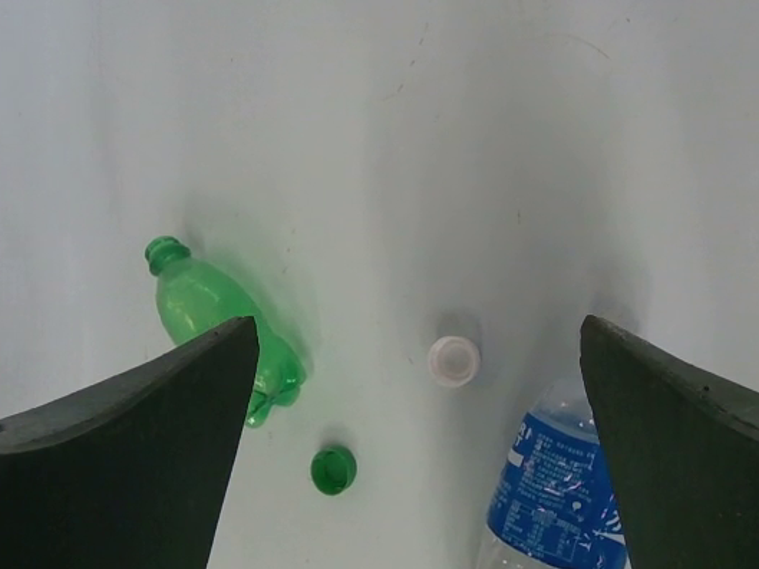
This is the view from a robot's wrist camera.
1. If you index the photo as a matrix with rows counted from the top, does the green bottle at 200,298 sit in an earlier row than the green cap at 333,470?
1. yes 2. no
1
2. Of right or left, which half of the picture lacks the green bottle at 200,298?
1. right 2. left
1
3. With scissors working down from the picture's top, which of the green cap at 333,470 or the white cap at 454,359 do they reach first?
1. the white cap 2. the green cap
1
